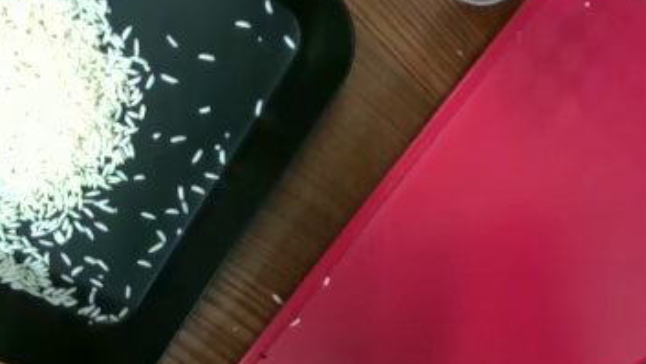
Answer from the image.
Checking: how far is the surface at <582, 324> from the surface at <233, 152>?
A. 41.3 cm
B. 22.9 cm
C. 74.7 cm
B. 22.9 cm
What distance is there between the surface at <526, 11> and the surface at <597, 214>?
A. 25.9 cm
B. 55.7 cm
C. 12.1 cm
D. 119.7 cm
C. 12.1 cm
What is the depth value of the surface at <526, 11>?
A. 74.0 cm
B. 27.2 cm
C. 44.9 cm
B. 27.2 cm
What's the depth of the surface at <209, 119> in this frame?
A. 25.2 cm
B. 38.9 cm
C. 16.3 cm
A. 25.2 cm
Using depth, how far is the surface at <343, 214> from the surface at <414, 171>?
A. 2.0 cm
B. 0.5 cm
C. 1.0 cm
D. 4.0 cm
D. 4.0 cm
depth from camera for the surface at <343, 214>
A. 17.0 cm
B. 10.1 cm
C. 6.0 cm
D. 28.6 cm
D. 28.6 cm
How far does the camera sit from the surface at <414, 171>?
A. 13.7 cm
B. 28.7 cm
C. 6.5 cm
B. 28.7 cm
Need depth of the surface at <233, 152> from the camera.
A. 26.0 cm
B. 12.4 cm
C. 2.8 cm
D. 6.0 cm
A. 26.0 cm
